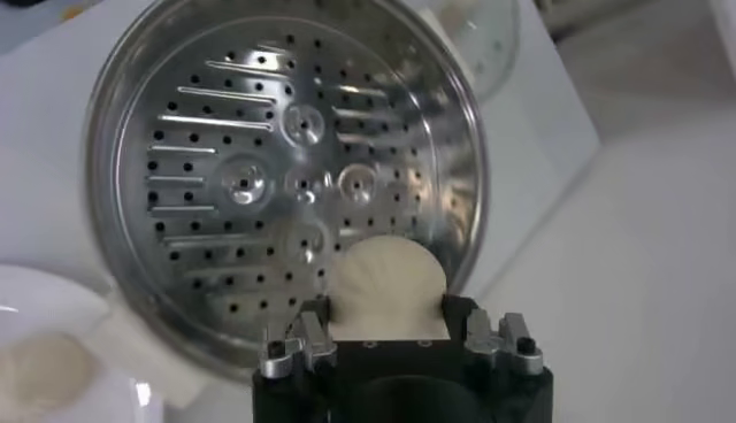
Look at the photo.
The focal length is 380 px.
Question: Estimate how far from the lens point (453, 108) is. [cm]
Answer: 34.0 centimetres.

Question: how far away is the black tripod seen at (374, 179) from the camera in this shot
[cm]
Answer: No black tripod in view, so I can't say.

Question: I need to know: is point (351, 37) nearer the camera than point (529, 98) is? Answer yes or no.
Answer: Yes.

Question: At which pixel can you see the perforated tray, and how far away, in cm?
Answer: (289, 185), 32.8 centimetres

